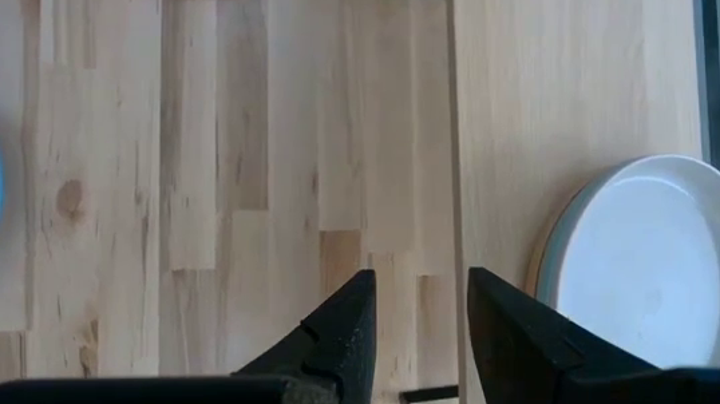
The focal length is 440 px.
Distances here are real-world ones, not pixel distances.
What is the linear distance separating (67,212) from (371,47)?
29.7 centimetres

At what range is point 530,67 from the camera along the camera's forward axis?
0.284 m

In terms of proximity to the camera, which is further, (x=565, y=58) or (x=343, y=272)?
(x=343, y=272)

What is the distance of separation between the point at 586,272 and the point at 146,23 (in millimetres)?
394

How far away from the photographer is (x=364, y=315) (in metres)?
0.079

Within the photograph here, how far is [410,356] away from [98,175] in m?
0.312

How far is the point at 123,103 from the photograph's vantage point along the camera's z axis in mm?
370

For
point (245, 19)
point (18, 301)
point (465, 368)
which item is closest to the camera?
point (465, 368)

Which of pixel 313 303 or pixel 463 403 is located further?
pixel 313 303

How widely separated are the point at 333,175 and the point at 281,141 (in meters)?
0.056

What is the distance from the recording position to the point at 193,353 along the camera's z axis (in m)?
0.365

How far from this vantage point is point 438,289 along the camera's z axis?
1.360 feet

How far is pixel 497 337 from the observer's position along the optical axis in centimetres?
8.1

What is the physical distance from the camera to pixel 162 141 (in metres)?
0.374

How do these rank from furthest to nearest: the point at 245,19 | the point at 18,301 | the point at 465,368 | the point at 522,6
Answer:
1. the point at 245,19
2. the point at 18,301
3. the point at 522,6
4. the point at 465,368

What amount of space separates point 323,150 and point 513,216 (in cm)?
19.3

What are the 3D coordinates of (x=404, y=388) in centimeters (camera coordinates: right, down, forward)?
(4.2, 17.6, 40.0)

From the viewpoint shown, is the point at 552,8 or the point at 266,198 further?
the point at 266,198

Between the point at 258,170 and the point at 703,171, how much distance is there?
13.11 inches

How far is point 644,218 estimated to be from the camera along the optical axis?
0.271 metres

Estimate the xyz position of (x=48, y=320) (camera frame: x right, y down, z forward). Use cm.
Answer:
(-24.3, 9.3, 34.6)

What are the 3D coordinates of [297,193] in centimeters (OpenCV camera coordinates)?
(-5.5, -0.8, 39.4)

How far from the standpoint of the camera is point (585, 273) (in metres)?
0.258
